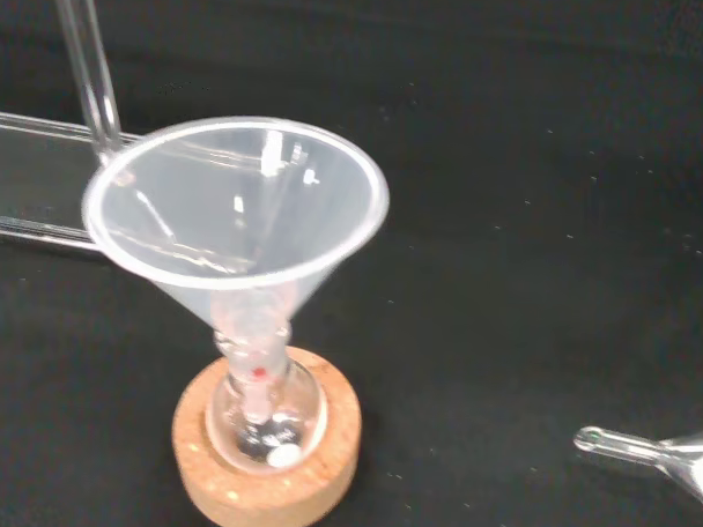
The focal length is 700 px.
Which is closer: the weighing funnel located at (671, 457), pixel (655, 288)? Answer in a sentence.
The weighing funnel located at (671, 457) and pixel (655, 288) differ in depth, and the closer of them is the weighing funnel located at (671, 457).
